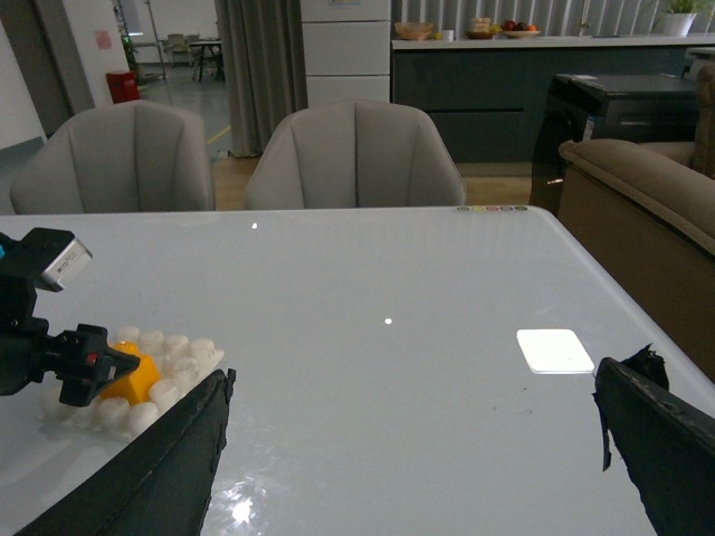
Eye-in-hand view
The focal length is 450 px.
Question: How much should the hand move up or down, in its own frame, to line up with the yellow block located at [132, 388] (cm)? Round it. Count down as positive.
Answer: +22

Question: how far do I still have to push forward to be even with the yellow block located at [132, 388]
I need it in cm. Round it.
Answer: 22

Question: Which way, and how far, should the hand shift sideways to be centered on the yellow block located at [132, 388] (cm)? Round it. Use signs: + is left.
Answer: +21

